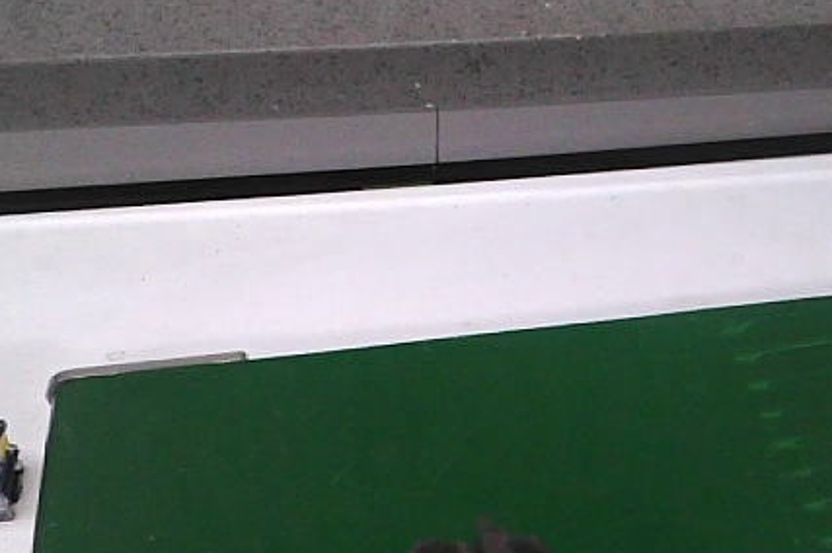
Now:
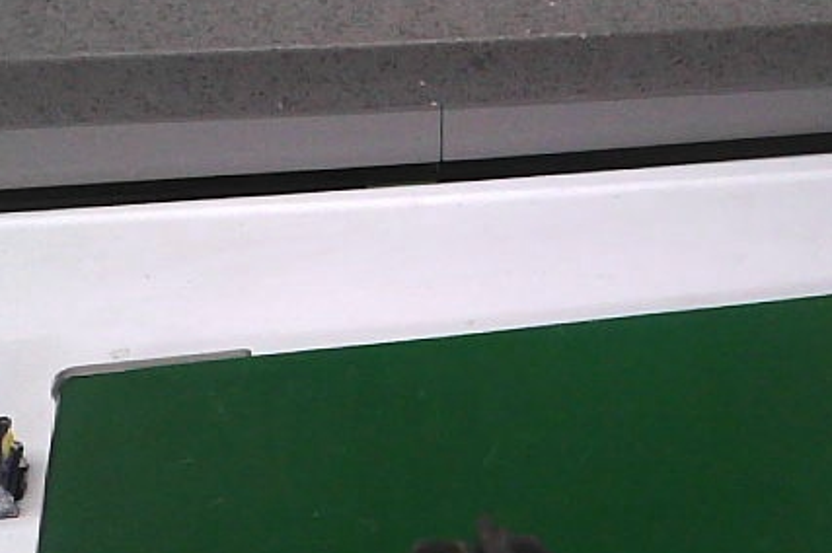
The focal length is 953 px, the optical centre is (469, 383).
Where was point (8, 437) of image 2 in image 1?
[3, 439]
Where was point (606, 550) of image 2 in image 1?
[602, 551]
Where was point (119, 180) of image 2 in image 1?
[115, 182]
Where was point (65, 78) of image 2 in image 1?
[60, 81]
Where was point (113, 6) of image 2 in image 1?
[109, 8]
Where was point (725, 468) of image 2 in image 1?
[721, 469]
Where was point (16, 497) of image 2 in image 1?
[11, 500]
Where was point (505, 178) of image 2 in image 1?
[501, 179]
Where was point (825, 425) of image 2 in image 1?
[820, 426]
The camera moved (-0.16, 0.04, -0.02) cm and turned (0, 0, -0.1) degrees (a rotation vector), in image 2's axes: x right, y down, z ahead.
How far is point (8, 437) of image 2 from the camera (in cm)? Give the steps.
Match in image 1: (3, 439)
Lens distortion: small
With the camera's turn undone = (3, 439) rotated by (0, 0, 0.1) degrees = (3, 438)
Parallax in x = 3 - 8 = -5 px, too small to triangulate
Depth by eye ≈ 41.4 cm
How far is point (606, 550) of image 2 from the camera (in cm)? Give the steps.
Match in image 1: (602, 551)
Lens distortion: small
With the camera's turn undone = (602, 551) rotated by (0, 0, 0.1) degrees = (602, 551)
Parallax in x = 602 - 606 = -4 px, too small to triangulate
Depth by eye ≈ 34.6 cm
